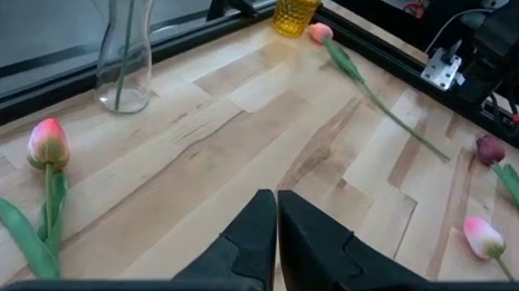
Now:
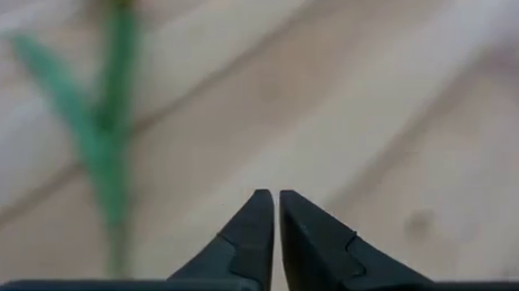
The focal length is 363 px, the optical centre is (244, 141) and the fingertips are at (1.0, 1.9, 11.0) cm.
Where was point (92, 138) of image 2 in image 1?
[37, 247]
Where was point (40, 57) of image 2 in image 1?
[4, 206]
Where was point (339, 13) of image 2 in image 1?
[200, 155]
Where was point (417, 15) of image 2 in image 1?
[255, 148]
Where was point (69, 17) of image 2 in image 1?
[23, 182]
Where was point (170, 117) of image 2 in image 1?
[89, 231]
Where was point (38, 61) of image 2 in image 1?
[3, 209]
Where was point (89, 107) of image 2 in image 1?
[36, 230]
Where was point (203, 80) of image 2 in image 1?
[111, 207]
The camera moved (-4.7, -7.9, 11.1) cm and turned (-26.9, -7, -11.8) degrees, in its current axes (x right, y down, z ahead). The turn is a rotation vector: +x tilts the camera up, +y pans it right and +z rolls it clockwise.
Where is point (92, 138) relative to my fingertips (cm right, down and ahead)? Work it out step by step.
In image 1: (37, 247)
Lens distortion: small
Corrected for the turn = (37, 247) rotated by (26.9, 7, 11.8) degrees = (93, 35)
Shift in y = 35 - 138 = -103 px
Pixels from centre = 35 - 141 = -106 px
Depth = (focal length × move down - pixels from centre × move ahead) / shift = (363 × (-7.9) - (-106) × 11.1) / (-103) = (-2867.7 - (-1176.6)) / (-103) = -1691.1 / (-103) = 16.4 cm
Right of the camera = (x - centre x) × depth / focal length = (92 - 244) × 16.4 / 363 = -6.9 cm
Down from the camera = (y - centre y) × depth / focal length = (138 - 141) × 16.4 / 363 = -0.1 cm
From the fingertips = (right, down, depth) - fingertips = (-6.9, -0.1, 16.4) - (1.0, 1.9, 11.0) = (-7.9, -2.0, 5.4) cm
Between the fingers? no
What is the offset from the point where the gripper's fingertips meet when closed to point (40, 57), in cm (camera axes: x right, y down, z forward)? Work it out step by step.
In image 1: (4, 206)
Lens distortion: small
Corrected for the turn = (4, 206) rotated by (26.9, 7, 11.8) degrees = (62, -12)
Shift in y = -12 - 57 = -69 px
Pixels from centre = -12 - 141 = -153 px
Depth = (focal length × move down - pixels from centre × move ahead) / shift = (363 × (-7.9) - (-153) × 11.1) / (-69) = (-2867.7 - (-1698.3)) / (-69) = -1169.4 / (-69) = 16.9 cm
Right of the camera = (x - centre x) × depth / focal length = (40 - 244) × 16.9 / 363 = -9.5 cm
Down from the camera = (y - centre y) × depth / focal length = (57 - 141) × 16.9 / 363 = -3.9 cm
From the fingertips = (right, down, depth) - fingertips = (-9.5, -3.9, 16.9) - (1.0, 1.9, 11.0) = (-10.5, -5.8, 5.9) cm
Between the fingers? no
